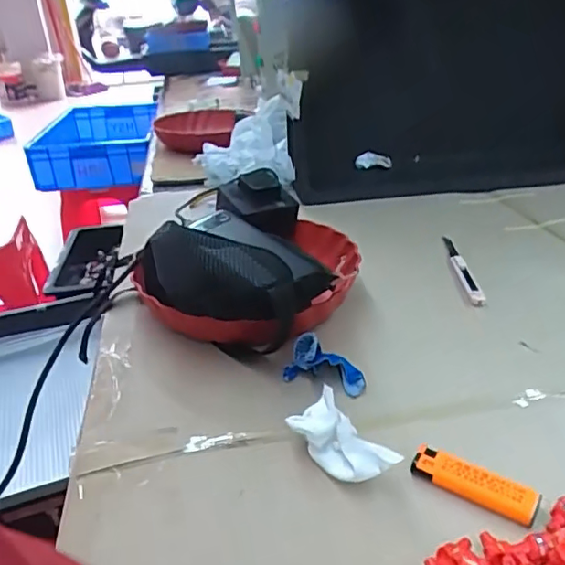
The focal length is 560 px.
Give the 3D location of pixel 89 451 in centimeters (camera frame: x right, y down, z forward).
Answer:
(-14.9, 13.0, 43.2)

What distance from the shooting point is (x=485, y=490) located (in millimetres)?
363

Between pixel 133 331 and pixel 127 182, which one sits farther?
pixel 127 182

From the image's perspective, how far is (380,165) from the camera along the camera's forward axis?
97.2 centimetres

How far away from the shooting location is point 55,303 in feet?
3.118

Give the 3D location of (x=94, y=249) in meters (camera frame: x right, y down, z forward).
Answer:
(-0.402, -0.071, 1.202)

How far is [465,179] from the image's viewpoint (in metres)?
1.015

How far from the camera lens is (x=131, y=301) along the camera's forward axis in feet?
2.027

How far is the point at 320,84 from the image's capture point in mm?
809

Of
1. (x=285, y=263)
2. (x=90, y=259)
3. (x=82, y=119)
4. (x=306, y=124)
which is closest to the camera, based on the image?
(x=285, y=263)

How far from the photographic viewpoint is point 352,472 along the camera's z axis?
1.217 ft

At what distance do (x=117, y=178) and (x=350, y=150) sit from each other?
3.182ft

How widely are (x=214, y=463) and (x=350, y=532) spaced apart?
11.0 centimetres

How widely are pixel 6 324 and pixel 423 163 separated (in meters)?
0.766

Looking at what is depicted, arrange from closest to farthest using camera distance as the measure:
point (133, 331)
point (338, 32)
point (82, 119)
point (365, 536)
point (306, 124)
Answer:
1. point (365, 536)
2. point (133, 331)
3. point (338, 32)
4. point (306, 124)
5. point (82, 119)

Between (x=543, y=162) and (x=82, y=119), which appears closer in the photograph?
(x=543, y=162)

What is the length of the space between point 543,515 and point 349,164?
701 mm

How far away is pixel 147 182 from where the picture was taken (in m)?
1.026

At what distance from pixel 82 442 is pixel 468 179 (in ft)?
2.684

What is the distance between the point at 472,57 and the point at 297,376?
0.660 meters

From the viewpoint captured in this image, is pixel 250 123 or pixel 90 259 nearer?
pixel 250 123

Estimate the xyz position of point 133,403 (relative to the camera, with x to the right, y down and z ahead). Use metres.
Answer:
(-0.126, 0.102, 0.474)

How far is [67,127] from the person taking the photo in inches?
75.61
